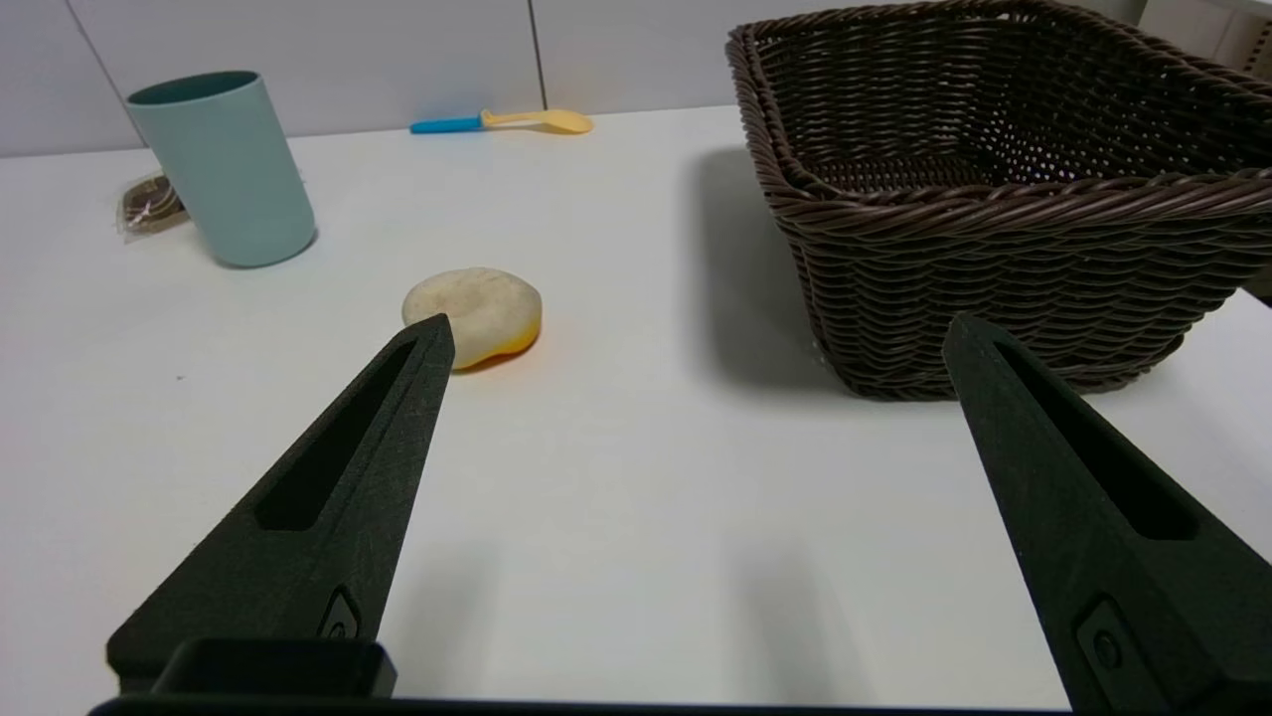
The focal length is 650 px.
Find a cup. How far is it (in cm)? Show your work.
Location: (205, 117)
Endpoints: (188, 76), (261, 264)
Apparent span = sqrt((261 - 188)**2 + (264 - 76)**2) = 202 px
True span ~ 12.0 cm
Distance from the camera = focal length * true span / apparent span = 650 * 12.0 / 202 = 38.6 cm
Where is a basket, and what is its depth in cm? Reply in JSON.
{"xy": [1014, 160], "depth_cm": 41.9}
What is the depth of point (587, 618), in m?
0.21
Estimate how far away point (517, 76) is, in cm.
61.0
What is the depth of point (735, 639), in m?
0.20
